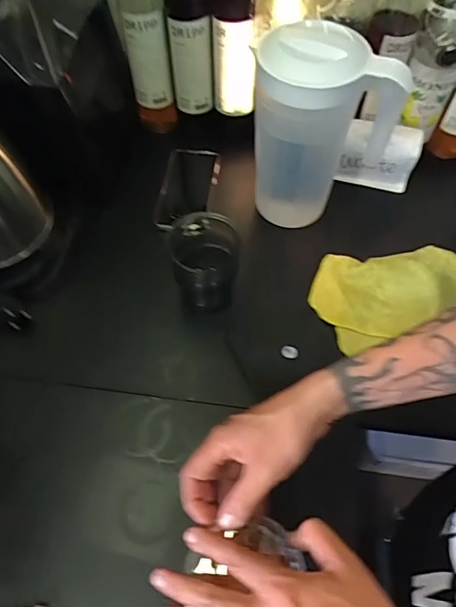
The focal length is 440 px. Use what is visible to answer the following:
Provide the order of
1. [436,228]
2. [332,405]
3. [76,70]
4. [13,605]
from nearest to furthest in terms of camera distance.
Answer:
[332,405] < [13,605] < [76,70] < [436,228]

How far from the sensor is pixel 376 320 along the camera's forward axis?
1.859 feet

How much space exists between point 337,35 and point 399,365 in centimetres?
34.7

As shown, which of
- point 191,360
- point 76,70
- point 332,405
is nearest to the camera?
point 332,405

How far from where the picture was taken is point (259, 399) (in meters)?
0.52

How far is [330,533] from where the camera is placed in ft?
1.15

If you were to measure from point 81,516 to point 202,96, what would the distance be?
588 mm

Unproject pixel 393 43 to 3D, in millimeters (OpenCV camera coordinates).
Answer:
(217, -342, 582)

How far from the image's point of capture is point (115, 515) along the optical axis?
457mm

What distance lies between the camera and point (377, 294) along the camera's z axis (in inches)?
22.69

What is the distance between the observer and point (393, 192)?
2.321ft

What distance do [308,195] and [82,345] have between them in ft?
1.22

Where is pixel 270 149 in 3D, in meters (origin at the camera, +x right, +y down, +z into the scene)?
(0.054, -0.197, 0.568)

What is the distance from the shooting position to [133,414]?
51.4 centimetres

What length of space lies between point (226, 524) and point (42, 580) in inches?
8.27

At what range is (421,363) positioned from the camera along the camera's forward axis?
378 millimetres

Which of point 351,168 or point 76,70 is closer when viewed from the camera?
point 76,70

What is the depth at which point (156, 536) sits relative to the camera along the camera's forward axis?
0.45 metres

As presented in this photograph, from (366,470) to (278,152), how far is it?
3.681 ft

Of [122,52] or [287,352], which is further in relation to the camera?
[122,52]

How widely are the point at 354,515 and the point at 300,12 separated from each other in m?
1.26

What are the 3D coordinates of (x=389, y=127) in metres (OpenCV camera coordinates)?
(0.192, -0.209, 0.527)

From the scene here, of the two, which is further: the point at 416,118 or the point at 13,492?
the point at 416,118
